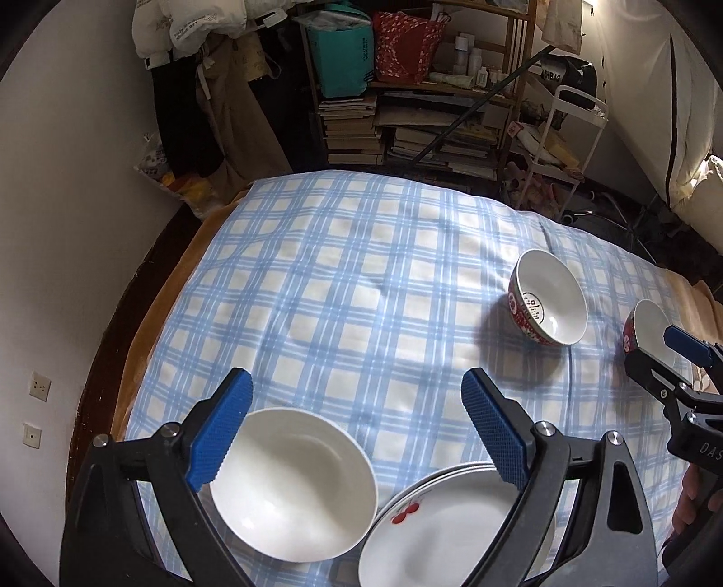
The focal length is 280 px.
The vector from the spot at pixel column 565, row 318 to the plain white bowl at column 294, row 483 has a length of 13.6 in.
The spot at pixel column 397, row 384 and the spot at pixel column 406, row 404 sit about 0.8 in from each other.
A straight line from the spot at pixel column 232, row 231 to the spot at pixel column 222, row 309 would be 5.9 in long.
